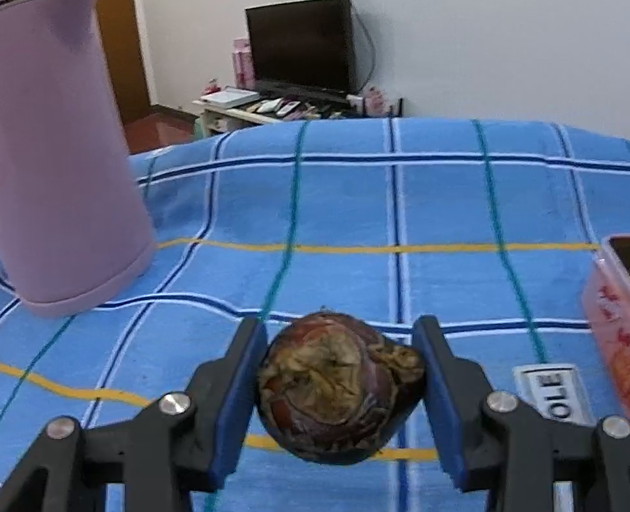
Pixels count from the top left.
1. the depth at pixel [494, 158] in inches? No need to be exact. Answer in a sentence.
I'd say 12 in.
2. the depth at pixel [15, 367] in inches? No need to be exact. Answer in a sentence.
I'd say 8 in.
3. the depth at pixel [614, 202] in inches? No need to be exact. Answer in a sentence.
I'd say 11 in.
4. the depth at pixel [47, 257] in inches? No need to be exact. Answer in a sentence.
I'd say 9 in.
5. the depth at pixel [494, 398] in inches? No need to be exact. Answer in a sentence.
I'd say 3 in.
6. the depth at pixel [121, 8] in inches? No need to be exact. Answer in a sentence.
I'd say 127 in.
